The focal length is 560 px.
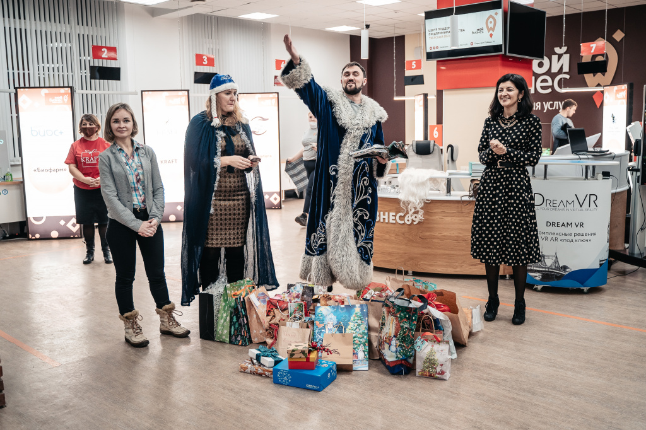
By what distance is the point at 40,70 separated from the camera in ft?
29.3

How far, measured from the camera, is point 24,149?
294 inches

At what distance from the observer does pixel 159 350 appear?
11.4ft

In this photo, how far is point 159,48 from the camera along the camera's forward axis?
10.5 meters

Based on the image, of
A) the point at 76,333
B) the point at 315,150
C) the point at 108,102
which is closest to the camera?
the point at 76,333

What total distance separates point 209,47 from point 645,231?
8.66 metres

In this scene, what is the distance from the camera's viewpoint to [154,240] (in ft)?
11.5

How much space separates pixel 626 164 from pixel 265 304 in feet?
15.7

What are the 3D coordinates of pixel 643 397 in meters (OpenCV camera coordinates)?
(1.58, 0.90, 2.77)

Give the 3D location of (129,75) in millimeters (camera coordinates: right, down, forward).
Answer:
(-3473, -2499, 10094)

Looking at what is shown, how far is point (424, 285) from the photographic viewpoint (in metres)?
3.64

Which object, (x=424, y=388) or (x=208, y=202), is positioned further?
(x=208, y=202)

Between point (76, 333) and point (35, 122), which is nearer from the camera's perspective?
point (76, 333)

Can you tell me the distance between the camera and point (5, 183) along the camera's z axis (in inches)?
298

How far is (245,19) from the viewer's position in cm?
1180

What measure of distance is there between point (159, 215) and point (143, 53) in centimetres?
778

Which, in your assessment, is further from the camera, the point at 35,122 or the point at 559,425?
the point at 35,122

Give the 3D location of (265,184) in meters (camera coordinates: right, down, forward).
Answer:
(-1.03, -0.55, 10.03)

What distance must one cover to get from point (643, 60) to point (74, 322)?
1130cm

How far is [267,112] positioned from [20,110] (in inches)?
155

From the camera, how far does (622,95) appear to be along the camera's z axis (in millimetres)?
10680

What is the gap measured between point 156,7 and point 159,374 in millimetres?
8756

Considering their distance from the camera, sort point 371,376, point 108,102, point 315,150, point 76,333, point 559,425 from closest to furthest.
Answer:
1. point 559,425
2. point 371,376
3. point 76,333
4. point 315,150
5. point 108,102
